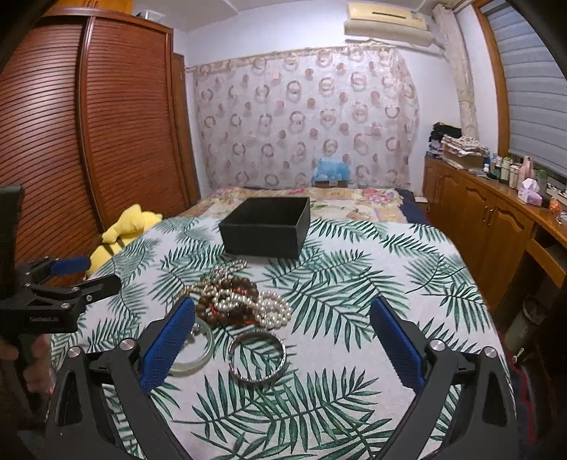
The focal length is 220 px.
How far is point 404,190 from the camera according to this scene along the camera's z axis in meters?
1.38

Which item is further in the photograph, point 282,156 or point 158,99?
point 282,156

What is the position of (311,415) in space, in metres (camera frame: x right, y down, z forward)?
(0.024, 0.147, 0.137)

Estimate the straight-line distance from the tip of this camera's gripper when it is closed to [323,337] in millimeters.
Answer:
112

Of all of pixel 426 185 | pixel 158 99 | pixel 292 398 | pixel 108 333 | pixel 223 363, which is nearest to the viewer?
pixel 292 398

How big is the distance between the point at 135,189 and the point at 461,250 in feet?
7.14

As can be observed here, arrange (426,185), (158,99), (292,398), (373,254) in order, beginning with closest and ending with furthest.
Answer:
(292,398) → (373,254) → (158,99) → (426,185)

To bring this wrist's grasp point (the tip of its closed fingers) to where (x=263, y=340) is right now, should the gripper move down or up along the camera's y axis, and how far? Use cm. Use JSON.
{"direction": "down", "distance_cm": 7.1}

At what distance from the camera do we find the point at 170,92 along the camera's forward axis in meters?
1.10

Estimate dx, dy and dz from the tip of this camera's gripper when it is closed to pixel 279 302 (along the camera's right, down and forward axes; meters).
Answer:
(-0.005, 0.040, 0.128)

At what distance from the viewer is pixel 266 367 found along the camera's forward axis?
18.5 cm

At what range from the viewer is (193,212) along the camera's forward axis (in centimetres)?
126.6

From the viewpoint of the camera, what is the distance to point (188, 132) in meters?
2.09

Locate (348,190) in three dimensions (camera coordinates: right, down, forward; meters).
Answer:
(0.469, -0.346, 1.478)

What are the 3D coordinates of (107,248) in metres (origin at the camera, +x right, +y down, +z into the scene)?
(-0.631, 0.034, 0.602)

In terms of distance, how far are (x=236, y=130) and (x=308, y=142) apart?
0.78 m

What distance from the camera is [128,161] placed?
0.91m

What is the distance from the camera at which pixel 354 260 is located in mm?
318

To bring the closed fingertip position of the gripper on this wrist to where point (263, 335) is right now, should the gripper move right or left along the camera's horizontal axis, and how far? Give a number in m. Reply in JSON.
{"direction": "left", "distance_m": 0.021}

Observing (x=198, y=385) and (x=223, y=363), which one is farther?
(x=223, y=363)

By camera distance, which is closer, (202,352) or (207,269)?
(202,352)

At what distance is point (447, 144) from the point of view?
1.26 m

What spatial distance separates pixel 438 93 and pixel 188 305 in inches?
100.42

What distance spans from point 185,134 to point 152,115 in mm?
1109

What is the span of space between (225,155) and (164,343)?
2451mm

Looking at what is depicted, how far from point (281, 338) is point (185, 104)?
2.60 m

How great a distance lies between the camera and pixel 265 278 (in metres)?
0.30
